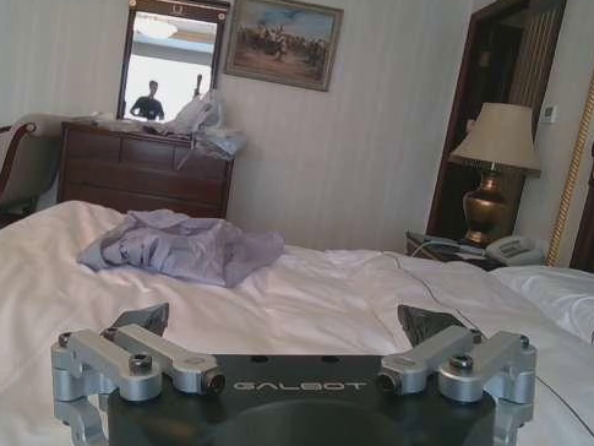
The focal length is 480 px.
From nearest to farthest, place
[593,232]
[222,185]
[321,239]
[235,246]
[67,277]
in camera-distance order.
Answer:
[67,277]
[235,246]
[593,232]
[222,185]
[321,239]

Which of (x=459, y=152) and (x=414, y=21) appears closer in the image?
(x=459, y=152)

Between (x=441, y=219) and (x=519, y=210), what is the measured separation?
109.5 centimetres

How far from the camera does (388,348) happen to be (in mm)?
978

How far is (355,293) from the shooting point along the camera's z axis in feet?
4.38

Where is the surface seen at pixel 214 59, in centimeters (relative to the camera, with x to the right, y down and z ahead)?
(-60.4, -120.5, 344.6)

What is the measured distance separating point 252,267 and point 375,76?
266.0cm

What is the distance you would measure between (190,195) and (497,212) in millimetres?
1866

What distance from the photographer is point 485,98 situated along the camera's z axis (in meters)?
3.52

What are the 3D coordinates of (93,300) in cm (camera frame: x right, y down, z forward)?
(-40.4, 15.5, 93.0)

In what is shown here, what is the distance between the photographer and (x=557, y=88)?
2425 mm

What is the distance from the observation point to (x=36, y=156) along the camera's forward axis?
3041mm

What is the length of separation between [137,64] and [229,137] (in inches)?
38.04

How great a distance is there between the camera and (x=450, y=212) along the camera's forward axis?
367.5 cm

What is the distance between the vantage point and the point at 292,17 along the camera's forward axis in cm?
346.9

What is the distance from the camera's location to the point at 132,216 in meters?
1.35

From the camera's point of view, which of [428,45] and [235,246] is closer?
[235,246]

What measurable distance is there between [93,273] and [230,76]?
271.5 cm

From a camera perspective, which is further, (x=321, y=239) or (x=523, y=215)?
(x=321, y=239)

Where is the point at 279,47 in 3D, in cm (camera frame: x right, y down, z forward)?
(-12.8, -130.5, 350.3)

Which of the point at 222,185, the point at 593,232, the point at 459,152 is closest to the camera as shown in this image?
the point at 593,232

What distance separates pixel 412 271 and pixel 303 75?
2.42 meters

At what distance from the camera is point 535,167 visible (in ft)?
7.68
